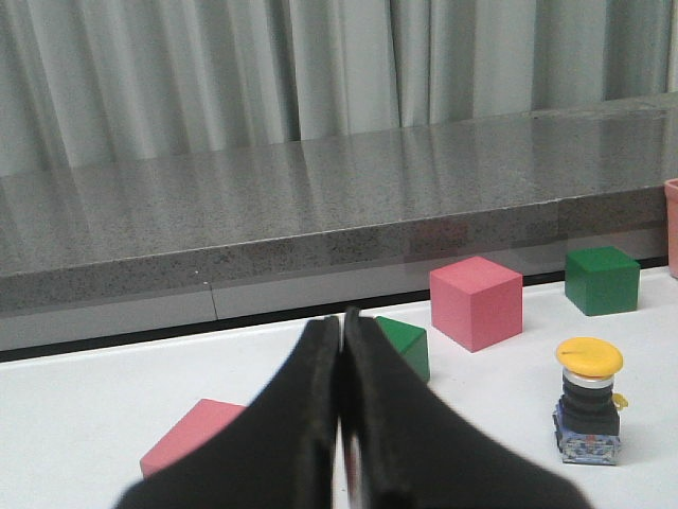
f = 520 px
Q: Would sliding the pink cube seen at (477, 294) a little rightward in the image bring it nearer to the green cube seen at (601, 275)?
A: yes
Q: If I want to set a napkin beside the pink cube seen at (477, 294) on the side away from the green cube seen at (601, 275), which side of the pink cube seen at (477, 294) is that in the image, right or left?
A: left
